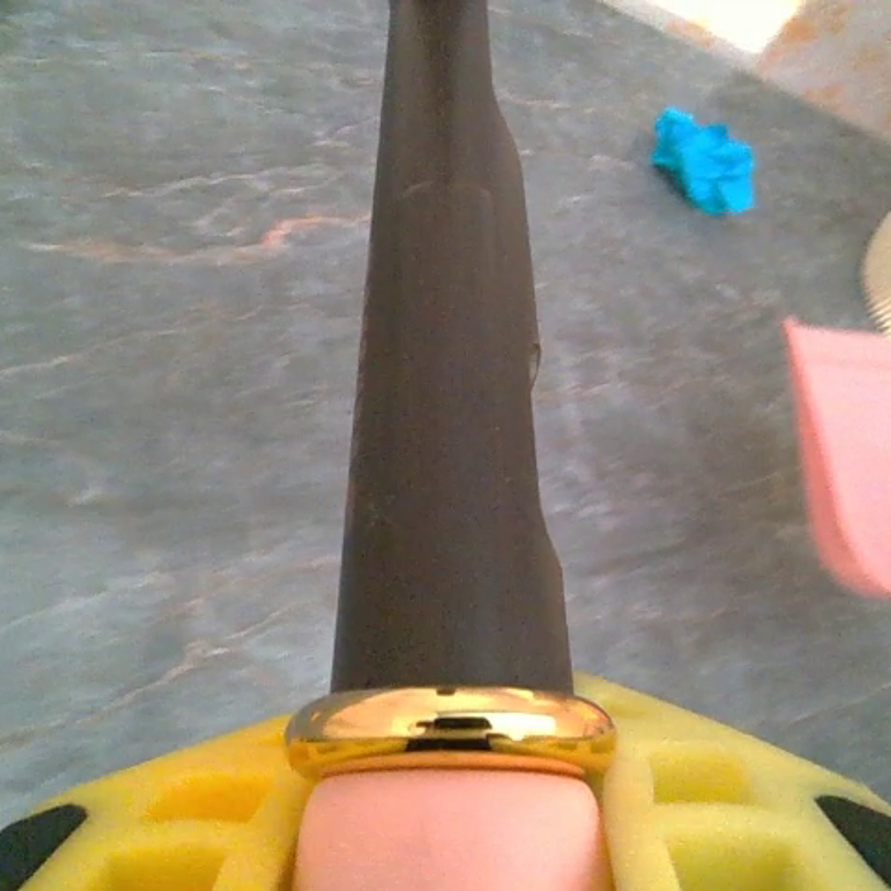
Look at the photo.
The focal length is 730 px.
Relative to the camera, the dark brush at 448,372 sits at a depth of 0.077 m.
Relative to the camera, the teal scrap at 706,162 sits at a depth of 0.449 m.
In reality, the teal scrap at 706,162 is 0.065 m wide.
